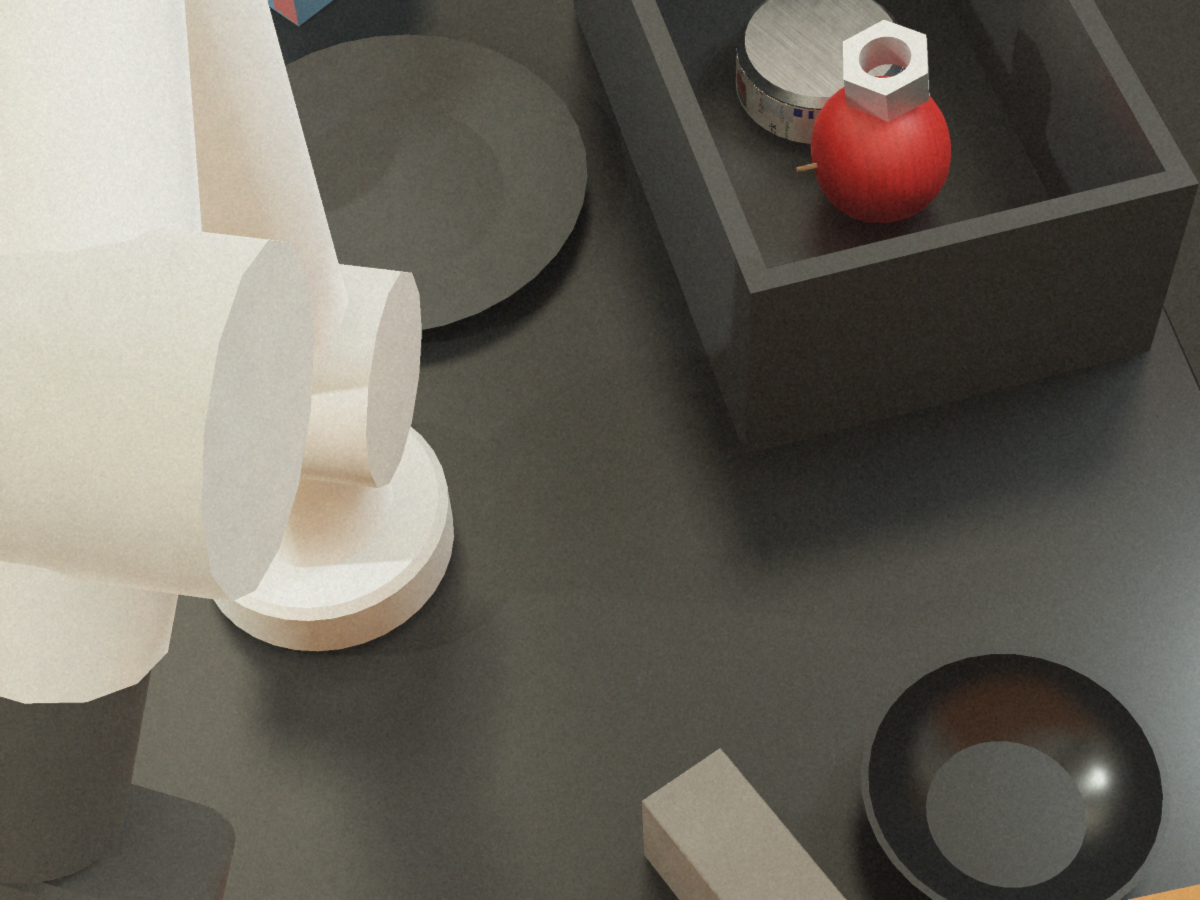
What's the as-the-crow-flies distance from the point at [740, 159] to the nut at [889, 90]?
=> The estimated distance from the nut at [889, 90] to the point at [740, 159] is 11.8 cm.
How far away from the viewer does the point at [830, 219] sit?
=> The distance between the camera and the point at [830, 219] comes out to 107.2 cm.
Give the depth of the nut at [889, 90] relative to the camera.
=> The camera is separated from the nut at [889, 90] by 99.7 cm.
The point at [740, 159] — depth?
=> The scene depth at the point at [740, 159] is 109.6 cm.
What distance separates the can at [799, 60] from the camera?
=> The can at [799, 60] has a depth from the camera of 108.5 cm.
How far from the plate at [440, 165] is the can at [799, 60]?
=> In the real scene, the can at [799, 60] and the plate at [440, 165] are separated by 18.8 cm, point to point.
